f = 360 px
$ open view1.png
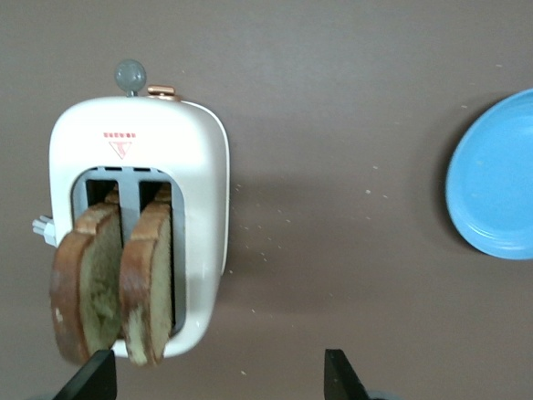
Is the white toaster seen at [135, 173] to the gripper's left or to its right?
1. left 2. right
1.
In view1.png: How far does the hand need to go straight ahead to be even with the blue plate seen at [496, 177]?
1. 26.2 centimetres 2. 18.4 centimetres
1.
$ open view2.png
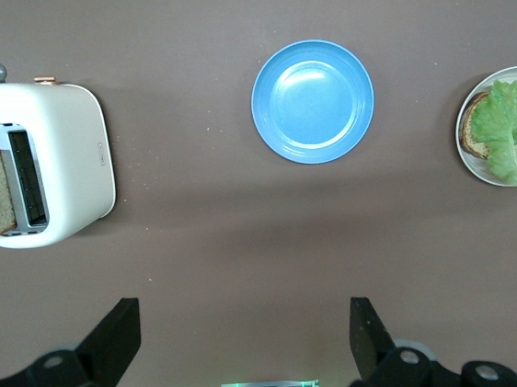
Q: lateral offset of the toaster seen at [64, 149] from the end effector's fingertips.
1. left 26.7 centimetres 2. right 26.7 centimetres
1.
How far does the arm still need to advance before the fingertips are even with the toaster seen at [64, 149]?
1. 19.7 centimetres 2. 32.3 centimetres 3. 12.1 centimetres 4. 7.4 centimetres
2.
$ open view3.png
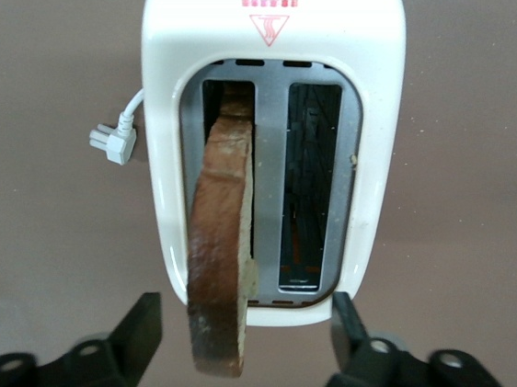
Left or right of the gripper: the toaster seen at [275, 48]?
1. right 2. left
1.
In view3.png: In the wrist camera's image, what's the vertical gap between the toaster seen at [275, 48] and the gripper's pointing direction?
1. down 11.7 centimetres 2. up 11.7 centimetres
2.
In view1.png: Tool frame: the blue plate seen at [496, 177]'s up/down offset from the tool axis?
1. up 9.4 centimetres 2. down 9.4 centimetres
1.
